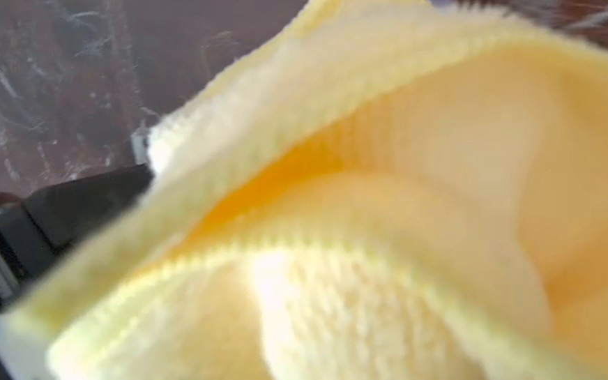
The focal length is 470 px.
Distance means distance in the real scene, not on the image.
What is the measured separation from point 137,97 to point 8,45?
0.11m

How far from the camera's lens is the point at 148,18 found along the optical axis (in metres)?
0.25

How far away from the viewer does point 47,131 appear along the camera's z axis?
35.9 cm

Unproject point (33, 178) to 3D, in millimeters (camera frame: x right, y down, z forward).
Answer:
(-184, -13, 396)

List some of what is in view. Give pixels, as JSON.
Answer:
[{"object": "bunched yellow cloth", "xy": [489, 225]}]

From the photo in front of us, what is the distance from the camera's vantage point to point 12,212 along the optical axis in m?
0.20

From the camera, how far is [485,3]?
14.8 centimetres

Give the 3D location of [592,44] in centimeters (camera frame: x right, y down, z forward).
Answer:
(9.3, -4.3, 13.2)

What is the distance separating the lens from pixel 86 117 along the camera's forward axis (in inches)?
12.78

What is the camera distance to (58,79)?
324 millimetres

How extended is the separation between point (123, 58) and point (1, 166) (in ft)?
0.62

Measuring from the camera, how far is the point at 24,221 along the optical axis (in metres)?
0.20

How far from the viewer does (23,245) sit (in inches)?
7.87
